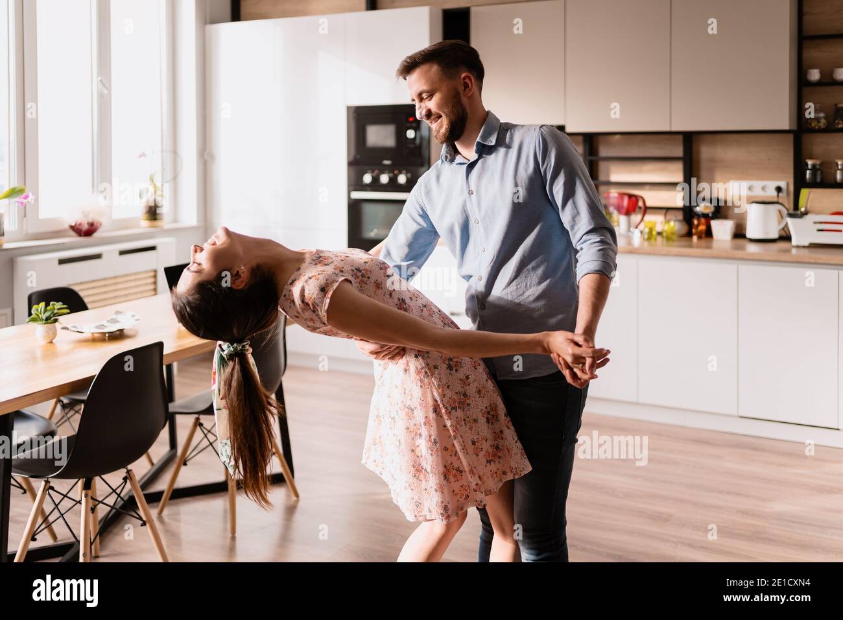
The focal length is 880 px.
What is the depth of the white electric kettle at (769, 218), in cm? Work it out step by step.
Edges: (746, 221), (786, 221)
True span ≈ 20.4 cm
Span in pixels = 786 - 746 = 40 px
Depth = focal length · true span / span in pixels = 880 · 20.4 / 40 = 448.8 cm
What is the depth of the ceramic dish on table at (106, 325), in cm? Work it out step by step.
Edges: (70, 332), (137, 314)
True span ≈ 24.4 cm
Span in pixels = √((137 - 70)² + (332 - 314)²) = 69 px
Depth = focal length · true span / span in pixels = 880 · 24.4 / 69 = 311.2 cm
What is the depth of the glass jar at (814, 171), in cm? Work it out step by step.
Edges: (813, 158), (813, 184)
True span ≈ 13.0 cm
Span in pixels = 184 - 158 = 26 px
Depth = focal length · true span / span in pixels = 880 · 13.0 / 26 = 440.0 cm
